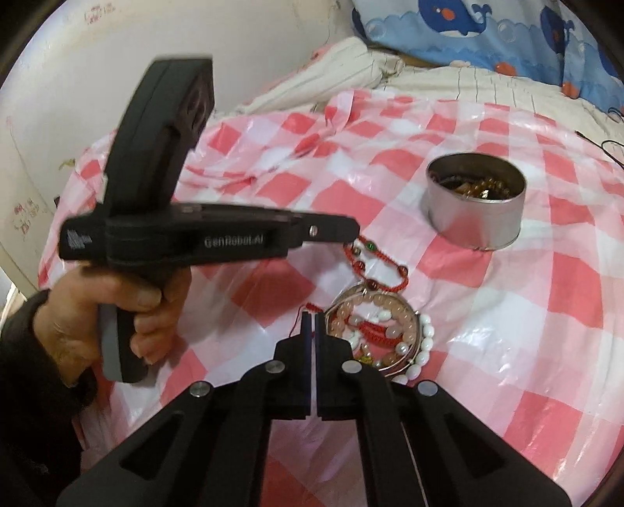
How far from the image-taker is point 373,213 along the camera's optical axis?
0.699ft

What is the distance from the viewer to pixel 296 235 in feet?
0.400

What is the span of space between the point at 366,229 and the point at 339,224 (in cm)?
5.8

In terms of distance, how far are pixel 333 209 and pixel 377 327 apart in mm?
117

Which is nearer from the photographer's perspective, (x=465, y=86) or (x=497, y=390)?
(x=497, y=390)

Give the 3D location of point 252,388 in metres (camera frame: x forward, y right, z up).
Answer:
(0.068, -0.020, -0.041)

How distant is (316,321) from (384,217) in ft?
0.439

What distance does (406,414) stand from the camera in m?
0.065

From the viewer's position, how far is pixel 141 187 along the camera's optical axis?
3.14 inches

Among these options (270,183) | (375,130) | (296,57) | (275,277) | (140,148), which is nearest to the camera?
(140,148)

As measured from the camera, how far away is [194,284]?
0.729ft

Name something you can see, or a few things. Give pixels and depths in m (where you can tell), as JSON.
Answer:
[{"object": "red cord", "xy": [309, 307]}, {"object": "round metal tin", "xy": [473, 222], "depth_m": 0.154}]

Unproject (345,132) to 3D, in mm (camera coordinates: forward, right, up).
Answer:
(368, 55, 222)

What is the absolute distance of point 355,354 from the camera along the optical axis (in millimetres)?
140

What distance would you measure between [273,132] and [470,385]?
49.4 centimetres

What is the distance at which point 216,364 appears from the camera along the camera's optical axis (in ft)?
0.500

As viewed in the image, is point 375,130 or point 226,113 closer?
point 375,130

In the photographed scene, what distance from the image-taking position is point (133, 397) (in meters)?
0.142
